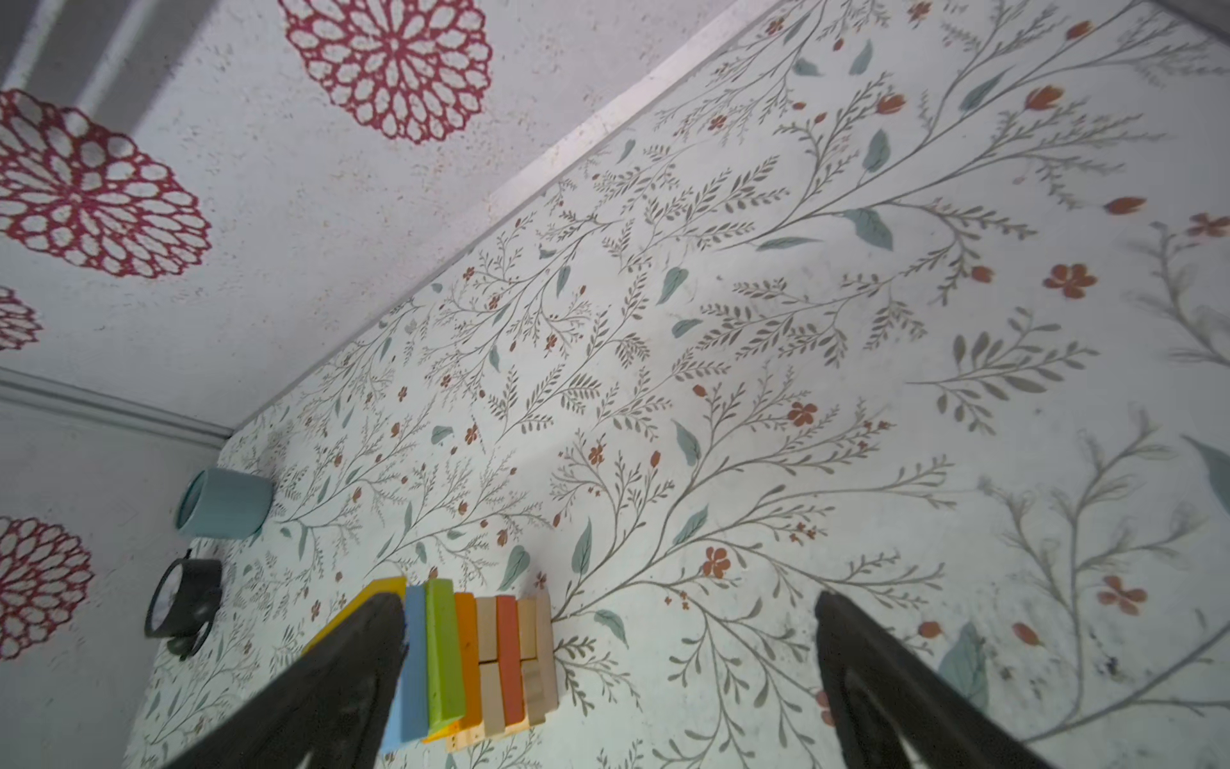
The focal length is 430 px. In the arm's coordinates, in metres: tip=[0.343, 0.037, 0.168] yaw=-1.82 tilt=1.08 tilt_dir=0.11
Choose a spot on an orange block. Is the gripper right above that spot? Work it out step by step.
Orange block: at (506, 604)
Spot straight below the gripper: (785, 624)
Gap right in the image ≈ -0.148 m
Gap up in the image ≈ 0.011 m
Image right, in the arm's axes = (cos(yaw), sin(yaw)) = (cos(-1.82), sin(-1.82)) = (-0.247, -0.969)
Image up, in the arm's axes = (-sin(yaw), cos(yaw)) = (0.969, -0.247)
Move = gap right × image right + gap up × image up = -0.148 × (-0.247, -0.969) + 0.011 × (0.969, -0.247) = (0.047, 0.141) m
Target = tip + move = (0.343, 0.037) + (0.047, 0.141) = (0.390, 0.178) m
Length of the move = √(0.047² + 0.141²) = 0.149 m
Lined up (within 0.02 m)? 0.149 ≥ 0.02, so no
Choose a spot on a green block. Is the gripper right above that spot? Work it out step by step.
Green block: at (446, 687)
Spot straight below the gripper: (785, 624)
Gap right in the image ≈ -0.137 m
Gap up in the image ≈ -0.024 m
Image right, in the arm's axes = (cos(yaw), sin(yaw)) = (cos(-1.82), sin(-1.82)) = (-0.247, -0.969)
Image up, in the arm's axes = (-sin(yaw), cos(yaw)) = (0.969, -0.247)
Move = gap right × image right + gap up × image up = -0.137 × (-0.247, -0.969) + (-0.024) × (0.969, -0.247) = (0.011, 0.139) m
Target = tip + move = (0.343, 0.037) + (0.011, 0.139) = (0.354, 0.176) m
Length of the move = √(0.011² + 0.139²) = 0.139 m
Lined up (within 0.02 m)? 0.139 ≥ 0.02, so no
